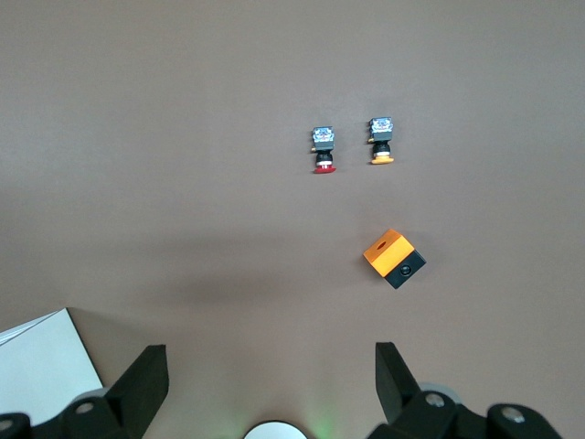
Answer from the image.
### What distance is the orange box seen at 394,258 from the camera at (m)? Number only.
0.591

### Please tell me the depth of the surface at 145,282 as seen from the camera. Report lengths in m. Number only.
0.675

### Is the gap between the camera and the surface at 252,211 smaller than 0.43 meters? Yes or no?
no

### What's the camera's distance to the surface at 292,208 (m)? Number only.
0.654

### distance camera the surface at 164,187
Report lengths in m. Number only.
0.650

### I'm wondering how far the surface at 252,211 is from the orange box seen at 394,258. Report lengths in m. Number only.
0.265

### i need the depth for the surface at 321,118
Report lengths in m. Number only.
0.630

